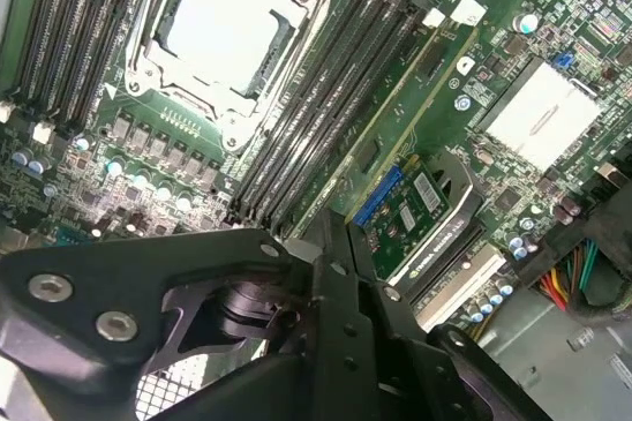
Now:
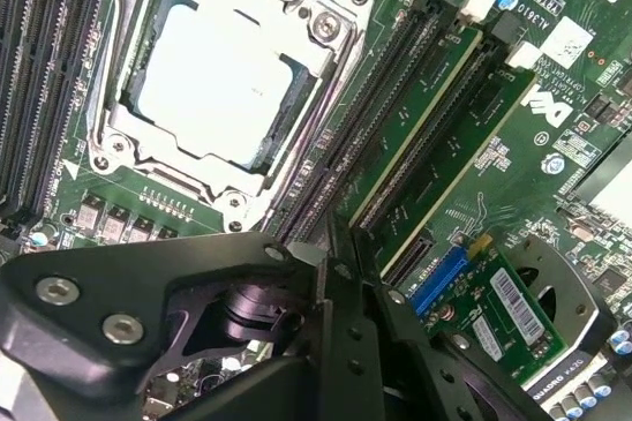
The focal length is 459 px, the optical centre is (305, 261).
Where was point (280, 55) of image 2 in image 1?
[270, 11]
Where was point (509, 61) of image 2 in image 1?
[425, 22]
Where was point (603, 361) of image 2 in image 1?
[503, 260]
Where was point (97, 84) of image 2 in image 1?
[136, 25]
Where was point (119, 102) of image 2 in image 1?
[153, 39]
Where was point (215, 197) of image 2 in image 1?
[217, 117]
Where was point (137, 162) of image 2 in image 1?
[162, 86]
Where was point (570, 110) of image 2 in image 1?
[473, 62]
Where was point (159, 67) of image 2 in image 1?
[184, 14]
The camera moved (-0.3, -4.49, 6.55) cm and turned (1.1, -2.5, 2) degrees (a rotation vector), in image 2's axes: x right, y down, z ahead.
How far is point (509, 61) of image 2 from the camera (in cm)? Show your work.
Same point in image 1: (425, 22)
Lens distortion: small
Corrected for the turn = (425, 22) rotated by (-1.1, 2.5, -2) degrees = (437, 26)
Parallax in x = 437 − 509 = -72 px
Pixels from centre = 437 − 305 = 132 px
Depth = (focal length × move right − pixels from centre × move ahead) ÷ parallax = (459 × (-0.3) − 132 × 6.55) ÷ (-72) = (-137.7 − 864.6) ÷ (-72) = -1002.3 ÷ (-72) = 13.9 cm
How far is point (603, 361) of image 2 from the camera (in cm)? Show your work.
Same point in image 1: (503, 260)
Lens distortion: small
Corrected for the turn = (503, 260) rotated by (-1.1, 2.5, -2) degrees = (527, 261)
Parallax in y = 261 − 361 = -100 px
Pixels from centre = 261 − 261 = 0 px
Depth = (focal length × move down − pixels from centre × move ahead) ÷ parallax = (459 × (-4.49) − 0 × 6.55) ÷ (-100) = (-2060.91 − 0) ÷ (-100) = -2060.91 ÷ (-100) = 20.6 cm
